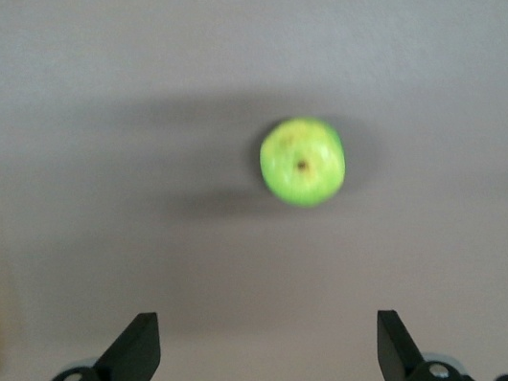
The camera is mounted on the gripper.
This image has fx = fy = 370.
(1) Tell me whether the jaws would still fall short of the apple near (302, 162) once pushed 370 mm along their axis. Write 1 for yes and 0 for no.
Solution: 0
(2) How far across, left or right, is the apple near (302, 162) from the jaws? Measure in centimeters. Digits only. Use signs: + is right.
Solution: +2
